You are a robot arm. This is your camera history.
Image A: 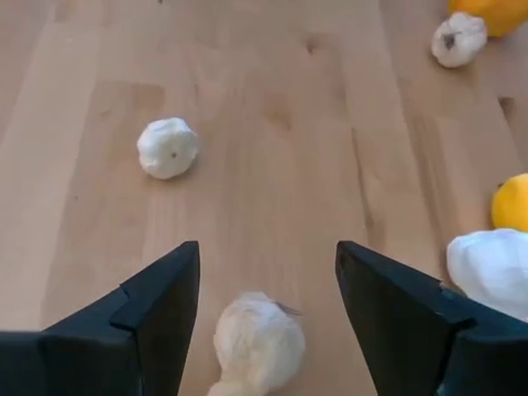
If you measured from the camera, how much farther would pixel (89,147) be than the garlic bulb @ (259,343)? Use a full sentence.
From the viewpoint, pixel (89,147) is farther than the garlic bulb @ (259,343) by approximately 2.6 inches.
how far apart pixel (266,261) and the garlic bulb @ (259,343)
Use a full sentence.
Going straight from pixel (266,261) to the garlic bulb @ (259,343) covers 2.5 inches.
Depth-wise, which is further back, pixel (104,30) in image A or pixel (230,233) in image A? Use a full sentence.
Between pixel (230,233) in image A and pixel (104,30) in image A, the one that lies farther from the camera is pixel (104,30) in image A.
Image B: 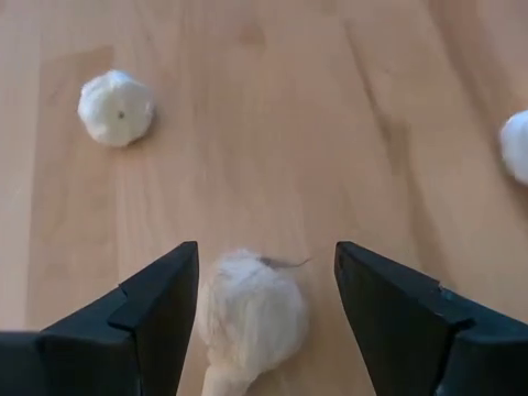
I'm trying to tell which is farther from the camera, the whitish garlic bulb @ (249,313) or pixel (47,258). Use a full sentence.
Between the whitish garlic bulb @ (249,313) and pixel (47,258), the more distant from the lens is pixel (47,258).
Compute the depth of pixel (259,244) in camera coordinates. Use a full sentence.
In this image, the depth of pixel (259,244) is roughly 6.6 inches.
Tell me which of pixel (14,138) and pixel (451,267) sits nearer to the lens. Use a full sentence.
In the depth comparison of pixel (14,138) and pixel (451,267), the closer one is pixel (451,267).
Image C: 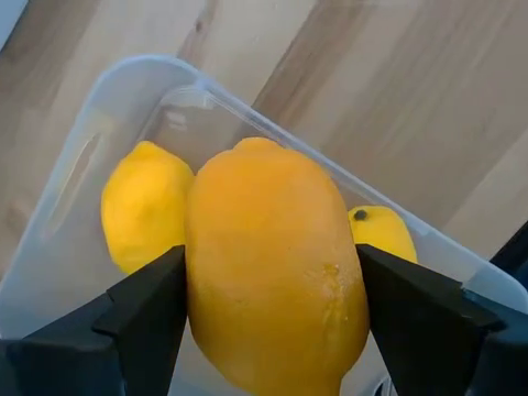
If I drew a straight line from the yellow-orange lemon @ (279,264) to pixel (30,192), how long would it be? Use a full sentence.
The actual distance between the yellow-orange lemon @ (279,264) and pixel (30,192) is close to 7.2 inches.
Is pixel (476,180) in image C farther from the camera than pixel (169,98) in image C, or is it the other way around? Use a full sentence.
Measured from the camera, the farther of pixel (476,180) in image C and pixel (169,98) in image C is pixel (476,180) in image C.
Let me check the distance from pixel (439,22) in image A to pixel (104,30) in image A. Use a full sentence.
Measured in 3D, the distance from pixel (439,22) in image A to pixel (104,30) in image A is 12.0 inches.
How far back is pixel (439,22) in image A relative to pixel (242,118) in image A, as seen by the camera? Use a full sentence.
The range offset of pixel (439,22) in image A beyond pixel (242,118) in image A is 4.0 inches.
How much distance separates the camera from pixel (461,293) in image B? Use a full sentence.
From where the picture was taken, pixel (461,293) in image B is about 6.1 inches away.
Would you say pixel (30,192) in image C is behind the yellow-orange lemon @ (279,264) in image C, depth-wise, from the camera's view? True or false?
True
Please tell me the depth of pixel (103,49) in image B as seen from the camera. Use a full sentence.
The z-distance from the camera to pixel (103,49) in image B is 8.4 inches.
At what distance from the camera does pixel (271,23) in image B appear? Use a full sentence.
Pixel (271,23) in image B sits 8.4 inches from the camera.
